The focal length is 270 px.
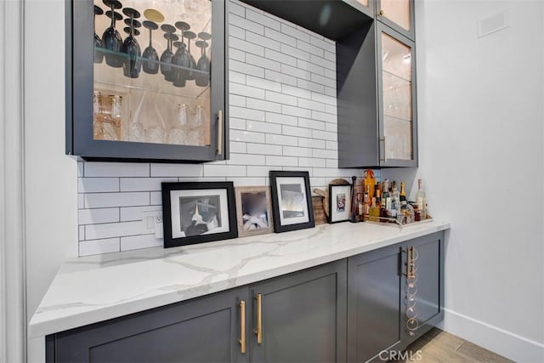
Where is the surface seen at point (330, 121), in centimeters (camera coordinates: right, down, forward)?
(47, -48, 218)

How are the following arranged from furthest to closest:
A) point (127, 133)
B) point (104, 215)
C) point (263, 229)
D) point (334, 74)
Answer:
1. point (334, 74)
2. point (263, 229)
3. point (104, 215)
4. point (127, 133)

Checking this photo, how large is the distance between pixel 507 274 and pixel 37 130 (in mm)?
2771

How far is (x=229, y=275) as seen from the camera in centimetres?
97

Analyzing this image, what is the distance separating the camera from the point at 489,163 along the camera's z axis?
1878mm

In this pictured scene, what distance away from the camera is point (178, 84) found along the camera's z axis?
1.18m

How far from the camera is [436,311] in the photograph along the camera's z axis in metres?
2.02

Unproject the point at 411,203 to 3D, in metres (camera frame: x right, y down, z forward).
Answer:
(1.14, 0.18, 2.19)

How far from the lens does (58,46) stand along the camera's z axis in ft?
3.82

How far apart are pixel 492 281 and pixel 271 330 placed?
171cm

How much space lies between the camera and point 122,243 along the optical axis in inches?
51.4

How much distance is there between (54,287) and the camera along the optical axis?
864 mm

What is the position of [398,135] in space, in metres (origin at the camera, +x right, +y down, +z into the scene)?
(1.00, -0.36, 2.13)

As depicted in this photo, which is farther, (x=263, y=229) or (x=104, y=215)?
(x=263, y=229)

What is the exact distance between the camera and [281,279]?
1.12m

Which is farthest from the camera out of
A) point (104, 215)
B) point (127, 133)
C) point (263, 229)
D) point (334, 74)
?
point (334, 74)

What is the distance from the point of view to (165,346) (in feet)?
2.85

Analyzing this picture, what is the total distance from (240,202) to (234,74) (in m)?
0.80

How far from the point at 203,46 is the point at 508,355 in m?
2.63

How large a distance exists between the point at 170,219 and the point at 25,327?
68 cm

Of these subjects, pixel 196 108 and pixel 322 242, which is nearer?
pixel 196 108

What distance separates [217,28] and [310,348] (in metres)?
1.52

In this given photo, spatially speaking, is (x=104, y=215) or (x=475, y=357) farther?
(x=475, y=357)
